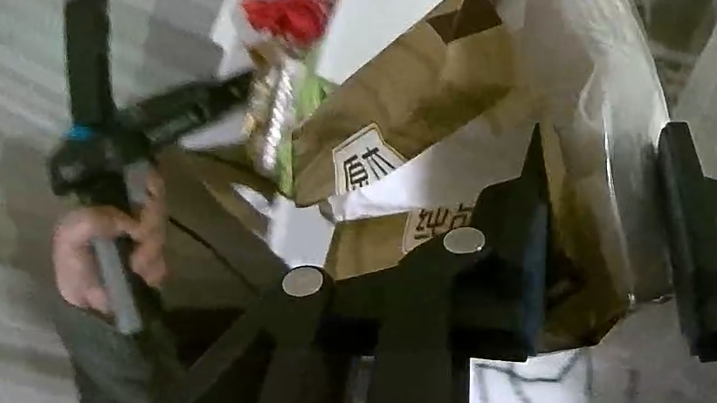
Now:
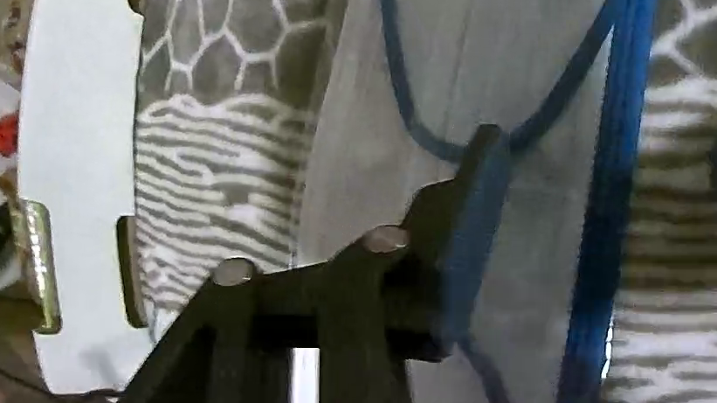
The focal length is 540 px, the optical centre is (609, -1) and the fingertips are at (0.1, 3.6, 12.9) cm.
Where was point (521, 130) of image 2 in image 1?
out of view
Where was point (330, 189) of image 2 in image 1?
[702, 118]
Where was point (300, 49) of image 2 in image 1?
[681, 0]
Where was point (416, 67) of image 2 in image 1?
out of view
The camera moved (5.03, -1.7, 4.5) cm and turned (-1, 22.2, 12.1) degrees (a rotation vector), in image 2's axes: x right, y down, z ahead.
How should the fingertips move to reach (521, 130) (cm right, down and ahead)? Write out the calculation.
Same point in image 1: out of view, so can't triangulate
Depth by eye ≈ 13.5 cm
Right of the camera ≈ -2.3 cm
Down from the camera ≈ 3.4 cm
Offset = (right, down, depth) - fingertips = (-2.3, 3.4, 13.5) - (0.1, 3.6, 12.9) = (-2.4, -0.2, 0.6) cm
Is that point where the fingertips would close? maybe
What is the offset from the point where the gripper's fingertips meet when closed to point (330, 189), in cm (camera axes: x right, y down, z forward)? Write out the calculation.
Same point in image 1: (702, 118)
Lens distortion: too large to triangulate
Depth by eye ≈ 14.0 cm
Right of the camera ≈ -8.4 cm
Down from the camera ≈ 5.7 cm
Offset = (right, down, depth) - fingertips = (-8.4, 5.7, 14.0) - (0.1, 3.6, 12.9) = (-8.5, 2.1, 1.1) cm
Is that point where the fingertips would close? no
